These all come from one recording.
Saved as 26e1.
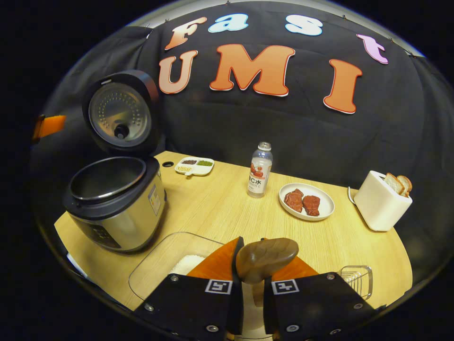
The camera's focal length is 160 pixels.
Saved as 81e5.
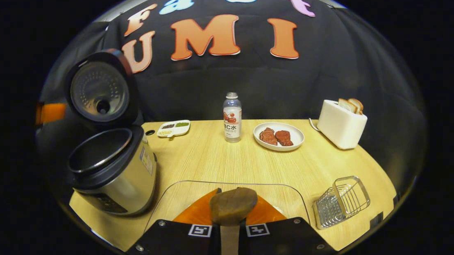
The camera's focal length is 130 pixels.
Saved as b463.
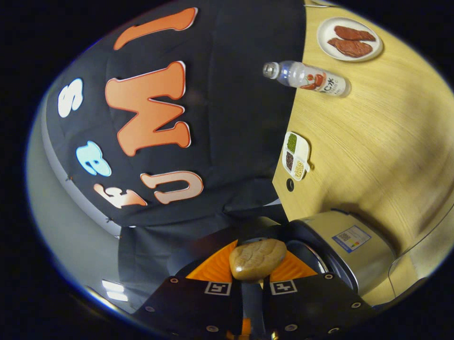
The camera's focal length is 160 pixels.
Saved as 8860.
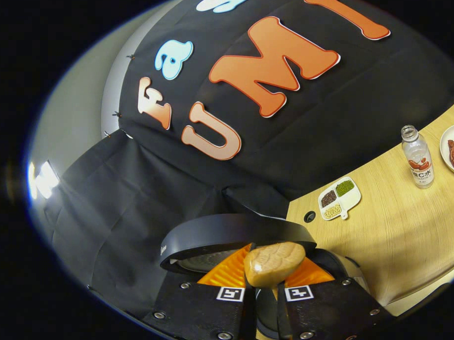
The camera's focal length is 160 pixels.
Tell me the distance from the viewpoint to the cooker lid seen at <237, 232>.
~5.3 inches
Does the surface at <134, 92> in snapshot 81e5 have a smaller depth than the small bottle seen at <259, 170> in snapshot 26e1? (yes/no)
Yes
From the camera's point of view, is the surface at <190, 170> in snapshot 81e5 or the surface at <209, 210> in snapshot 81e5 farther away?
The surface at <190, 170> in snapshot 81e5
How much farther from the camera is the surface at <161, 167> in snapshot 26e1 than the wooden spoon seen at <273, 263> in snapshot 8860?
24.0 inches
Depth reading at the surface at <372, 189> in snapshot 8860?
~13.2 inches
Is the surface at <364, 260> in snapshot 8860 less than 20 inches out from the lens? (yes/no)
Yes
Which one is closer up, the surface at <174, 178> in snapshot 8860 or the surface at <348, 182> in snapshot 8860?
The surface at <348, 182> in snapshot 8860
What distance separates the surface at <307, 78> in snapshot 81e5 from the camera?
~22.8 inches
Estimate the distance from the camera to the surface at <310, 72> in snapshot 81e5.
~22.0 inches
